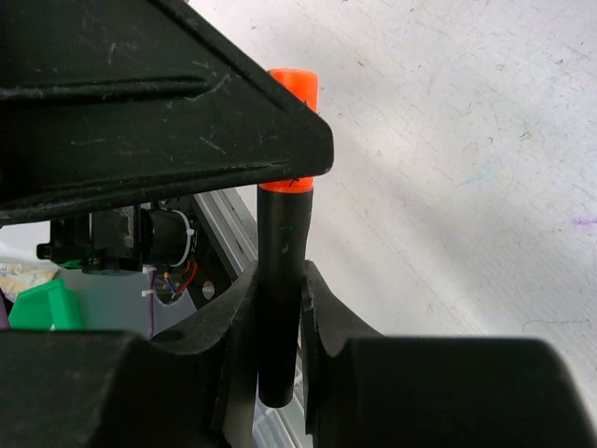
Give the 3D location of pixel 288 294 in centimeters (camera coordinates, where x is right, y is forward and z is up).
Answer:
(-0.3, 11.1, -2.0)

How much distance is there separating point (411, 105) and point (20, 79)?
0.824ft

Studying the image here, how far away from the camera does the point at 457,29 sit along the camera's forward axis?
0.833ft

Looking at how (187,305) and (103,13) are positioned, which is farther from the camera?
(187,305)

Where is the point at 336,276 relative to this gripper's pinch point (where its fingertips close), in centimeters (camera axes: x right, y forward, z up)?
(3.7, 15.5, -2.3)

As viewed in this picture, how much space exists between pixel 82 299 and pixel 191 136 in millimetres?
673

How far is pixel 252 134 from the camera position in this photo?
0.291 ft

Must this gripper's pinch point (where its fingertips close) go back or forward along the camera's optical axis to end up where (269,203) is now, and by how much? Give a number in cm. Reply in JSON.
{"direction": "back", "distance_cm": 4.5}

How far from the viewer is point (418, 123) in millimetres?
267

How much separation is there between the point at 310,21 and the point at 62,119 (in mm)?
323

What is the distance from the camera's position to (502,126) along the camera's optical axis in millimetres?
231

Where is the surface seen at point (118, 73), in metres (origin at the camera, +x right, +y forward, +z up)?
(-0.039, 0.078, 0.034)

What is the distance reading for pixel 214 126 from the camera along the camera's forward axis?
0.282 ft

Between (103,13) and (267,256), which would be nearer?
(103,13)

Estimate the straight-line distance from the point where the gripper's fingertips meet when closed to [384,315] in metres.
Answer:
0.151

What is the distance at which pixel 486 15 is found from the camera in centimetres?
24.2

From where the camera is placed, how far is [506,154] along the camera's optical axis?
0.228 meters

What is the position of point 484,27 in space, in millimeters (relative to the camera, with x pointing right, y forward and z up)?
(124, 242, 135)

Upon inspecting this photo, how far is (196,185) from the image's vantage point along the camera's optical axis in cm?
8.7

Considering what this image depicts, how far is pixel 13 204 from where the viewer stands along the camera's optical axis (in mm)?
75

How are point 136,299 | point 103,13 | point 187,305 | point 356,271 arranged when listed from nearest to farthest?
point 103,13 → point 356,271 → point 187,305 → point 136,299

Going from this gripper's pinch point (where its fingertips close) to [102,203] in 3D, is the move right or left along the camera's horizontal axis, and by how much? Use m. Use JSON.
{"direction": "left", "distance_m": 0.036}

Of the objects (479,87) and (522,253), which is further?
(479,87)

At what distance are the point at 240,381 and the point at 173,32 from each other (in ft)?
0.255

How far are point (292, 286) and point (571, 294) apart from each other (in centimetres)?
18.0

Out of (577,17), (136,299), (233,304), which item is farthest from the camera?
(136,299)

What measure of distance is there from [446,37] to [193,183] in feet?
0.818
